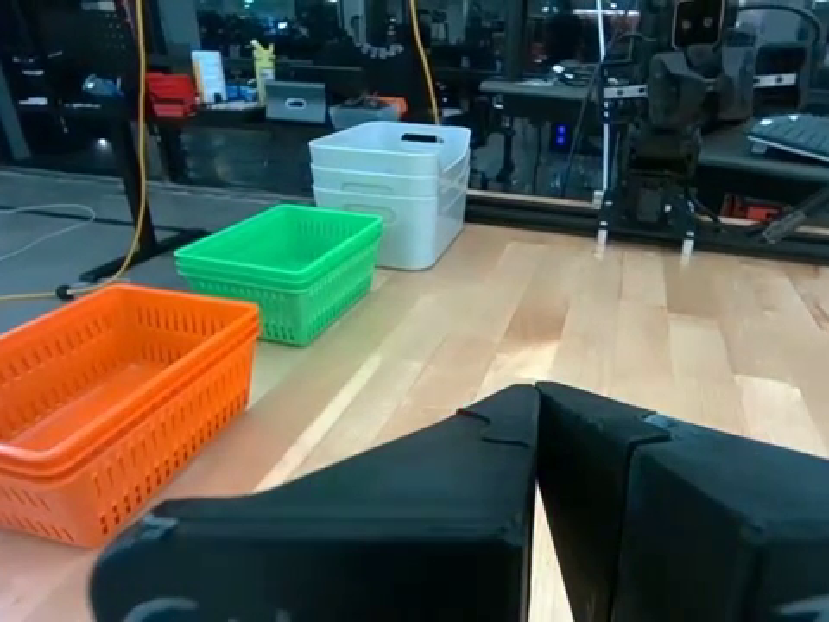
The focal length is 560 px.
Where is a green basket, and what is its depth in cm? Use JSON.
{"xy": [294, 253], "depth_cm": 58.1}
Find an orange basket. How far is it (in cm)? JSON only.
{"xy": [75, 408], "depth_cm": 36.5}
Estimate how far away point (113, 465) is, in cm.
27.8
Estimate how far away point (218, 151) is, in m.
3.488
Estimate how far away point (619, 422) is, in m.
0.074
